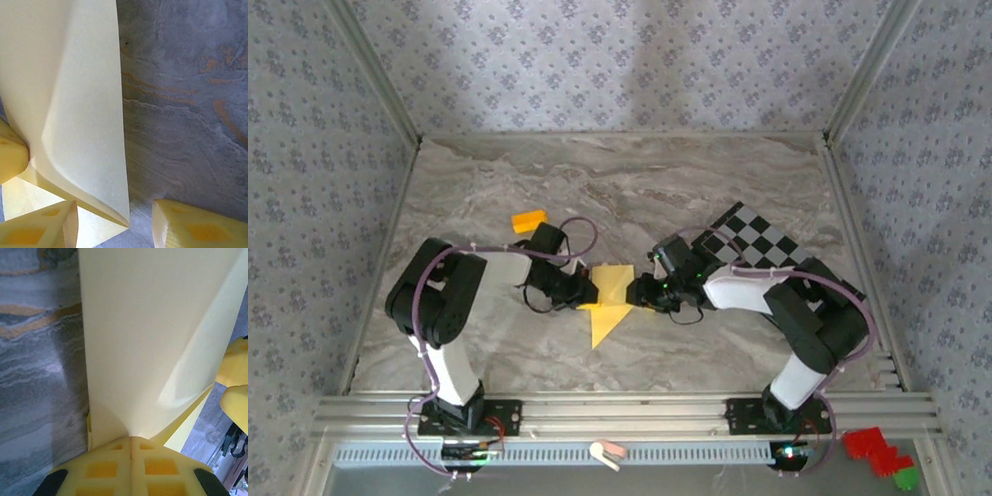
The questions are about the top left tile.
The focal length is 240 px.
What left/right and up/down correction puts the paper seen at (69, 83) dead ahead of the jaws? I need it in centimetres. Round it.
2 left, 4 up
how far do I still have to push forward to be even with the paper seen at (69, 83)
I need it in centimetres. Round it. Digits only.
3
